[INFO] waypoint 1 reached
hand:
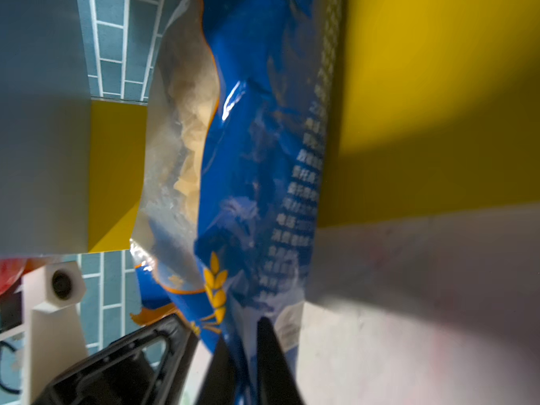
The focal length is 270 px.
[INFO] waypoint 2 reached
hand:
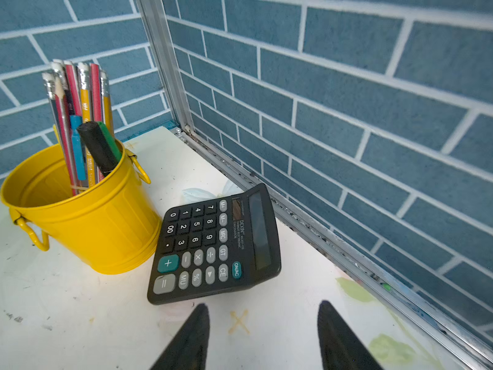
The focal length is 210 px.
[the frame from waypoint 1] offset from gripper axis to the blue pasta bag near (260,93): 0 inches to the right, 3 inches up
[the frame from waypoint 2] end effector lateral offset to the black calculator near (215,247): 2 inches to the left
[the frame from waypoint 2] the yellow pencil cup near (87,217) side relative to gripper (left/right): left
